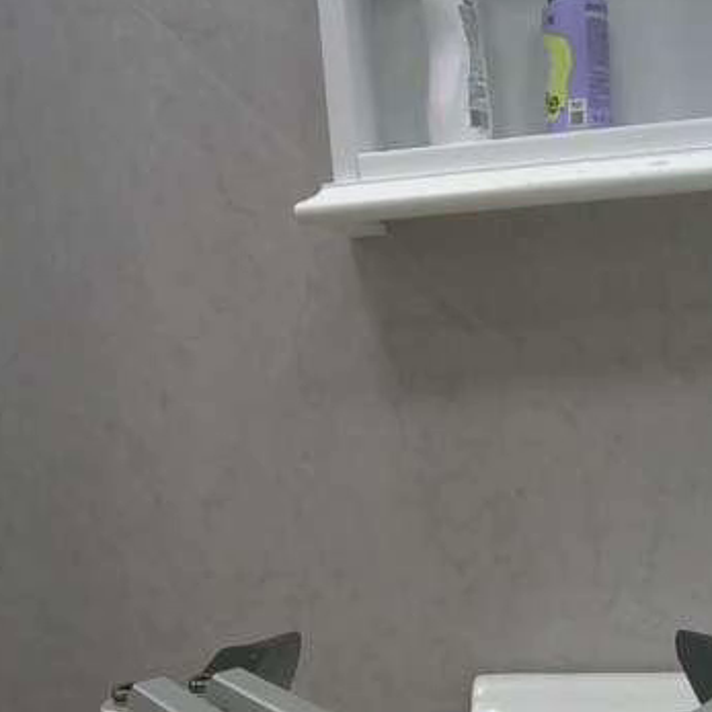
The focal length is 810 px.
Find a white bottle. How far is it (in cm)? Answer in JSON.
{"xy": [450, 52], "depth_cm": 51.4}
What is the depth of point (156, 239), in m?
0.621
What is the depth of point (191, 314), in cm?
62.9
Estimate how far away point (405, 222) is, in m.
0.594
